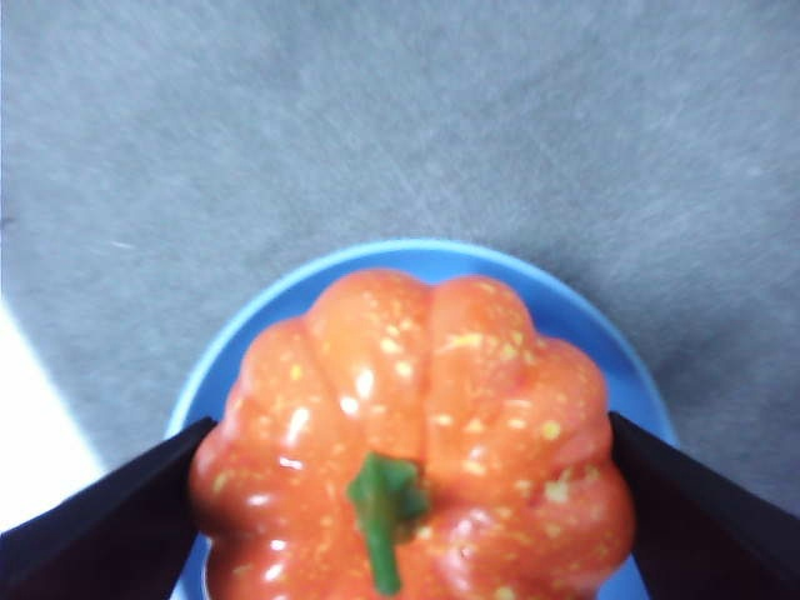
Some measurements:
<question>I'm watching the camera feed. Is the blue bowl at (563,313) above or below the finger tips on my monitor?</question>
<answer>In the photo, the blue bowl at (563,313) is above the finger tips.</answer>
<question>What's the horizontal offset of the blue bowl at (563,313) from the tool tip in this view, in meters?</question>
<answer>It comes to 0.041 meters to the right.</answer>
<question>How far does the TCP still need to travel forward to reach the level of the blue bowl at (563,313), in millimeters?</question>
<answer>39 millimeters more.</answer>
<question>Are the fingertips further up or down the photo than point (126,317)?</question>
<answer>The fingertips are further down in the photo.</answer>
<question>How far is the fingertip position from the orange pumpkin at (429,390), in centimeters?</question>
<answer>Approximately 3.6 centimeters.</answer>
